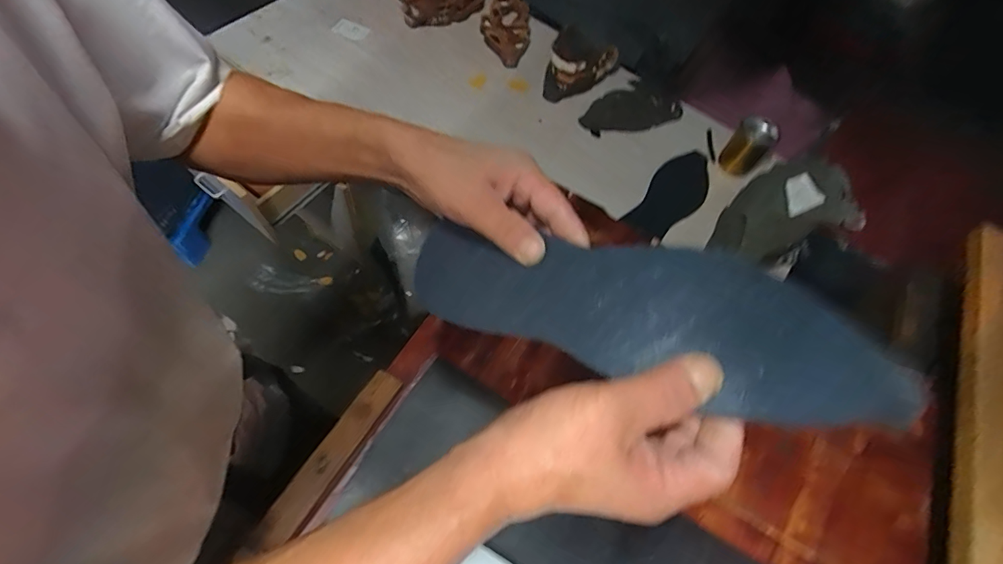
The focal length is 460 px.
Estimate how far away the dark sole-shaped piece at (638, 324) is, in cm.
29.3
